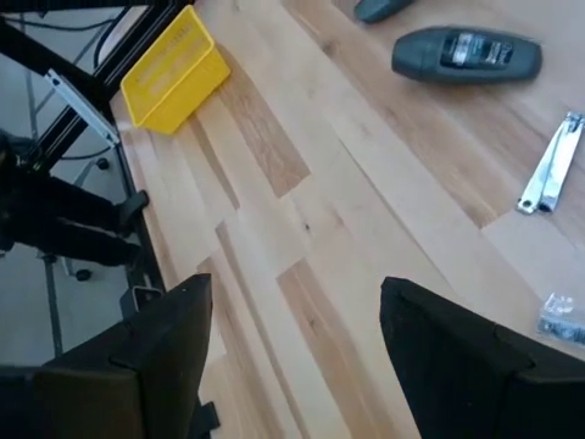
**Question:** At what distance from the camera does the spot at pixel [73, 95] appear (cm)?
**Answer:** 61.4 cm.

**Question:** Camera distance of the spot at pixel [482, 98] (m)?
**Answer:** 0.351 m.

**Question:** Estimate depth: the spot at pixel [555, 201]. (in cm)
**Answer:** 30.0 cm.

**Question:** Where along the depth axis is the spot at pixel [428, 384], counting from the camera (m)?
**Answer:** 0.083 m.

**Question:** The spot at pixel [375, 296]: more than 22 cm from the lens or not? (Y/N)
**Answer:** Y.

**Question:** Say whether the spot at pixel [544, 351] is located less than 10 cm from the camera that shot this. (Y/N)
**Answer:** Y.

